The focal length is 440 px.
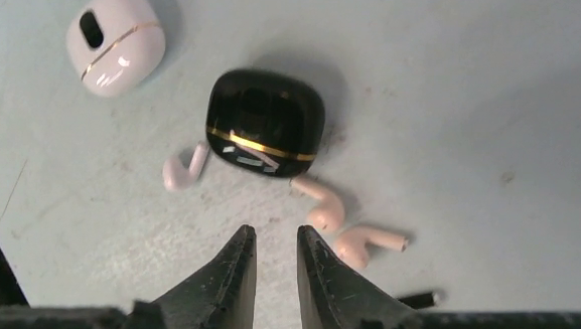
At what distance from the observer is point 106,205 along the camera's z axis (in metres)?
0.257

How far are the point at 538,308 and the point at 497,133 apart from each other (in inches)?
2.83

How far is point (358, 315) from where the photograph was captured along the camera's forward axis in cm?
7.4

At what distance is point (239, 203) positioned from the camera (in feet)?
0.719

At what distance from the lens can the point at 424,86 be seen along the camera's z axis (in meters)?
0.175

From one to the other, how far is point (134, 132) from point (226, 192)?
6.5 cm

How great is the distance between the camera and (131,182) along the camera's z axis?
0.246 metres

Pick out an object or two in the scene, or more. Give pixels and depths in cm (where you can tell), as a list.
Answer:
- black stem [420,299]
- white earbud [176,176]: 21.8 cm
- shut white case [115,39]: 20.2 cm
- shut black case [264,126]: 18.1 cm

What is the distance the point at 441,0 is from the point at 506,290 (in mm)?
117

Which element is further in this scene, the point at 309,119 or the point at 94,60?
the point at 94,60

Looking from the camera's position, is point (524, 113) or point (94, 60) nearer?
point (524, 113)

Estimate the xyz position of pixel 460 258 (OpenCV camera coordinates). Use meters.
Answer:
(0.071, 0.039, 0.181)

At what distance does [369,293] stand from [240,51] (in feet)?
0.482

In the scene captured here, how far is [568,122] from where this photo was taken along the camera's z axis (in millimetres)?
158

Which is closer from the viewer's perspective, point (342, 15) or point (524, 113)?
point (524, 113)

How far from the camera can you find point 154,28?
0.673 feet

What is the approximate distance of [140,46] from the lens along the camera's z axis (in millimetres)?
203

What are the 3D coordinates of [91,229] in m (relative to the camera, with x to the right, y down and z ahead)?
(-0.125, 0.041, 0.266)
